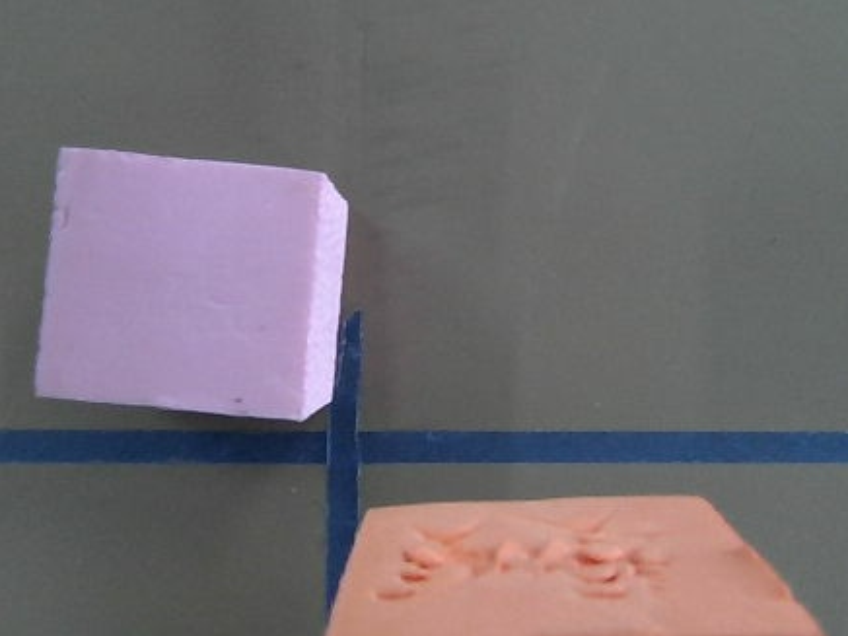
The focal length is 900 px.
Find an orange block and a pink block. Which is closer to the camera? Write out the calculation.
Orange block: at (570, 613), depth ≈ 12.2 cm
Pink block: at (193, 284), depth ≈ 21.8 cm
Compare the depths: 12.2 < 21.8
Closer to the camera: orange block
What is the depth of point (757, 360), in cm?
28.6
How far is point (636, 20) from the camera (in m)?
0.29
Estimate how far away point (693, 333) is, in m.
0.29
